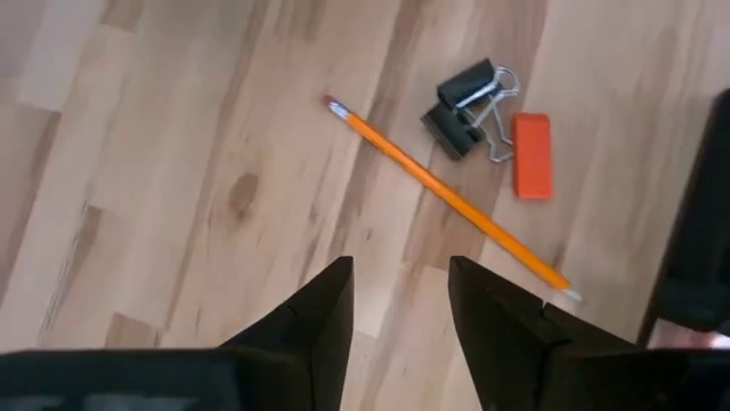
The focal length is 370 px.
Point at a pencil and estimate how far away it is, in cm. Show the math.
Location: (435, 184)
Endpoints: (324, 97), (581, 300)
Apparent size = sqrt((581 - 324)^2 + (300 - 97)^2) = 328 px
Actual size: about 19.3 cm
Distance from the camera = focal length * actual size / apparent size = 370 * 19.3 / 328 = 21.8 cm
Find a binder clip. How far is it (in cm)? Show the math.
Location: (475, 90)
Endpoints: (465, 154), (474, 66)
Apparent size = sqrt((474 - 465)^2 + (154 - 66)^2) = 88 px
Actual size: about 5.0 cm
Distance from the camera = focal length * actual size / apparent size = 370 * 5.0 / 88 = 21.0 cm
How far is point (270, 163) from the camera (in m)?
0.241
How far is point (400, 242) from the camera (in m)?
0.224
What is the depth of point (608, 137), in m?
0.211
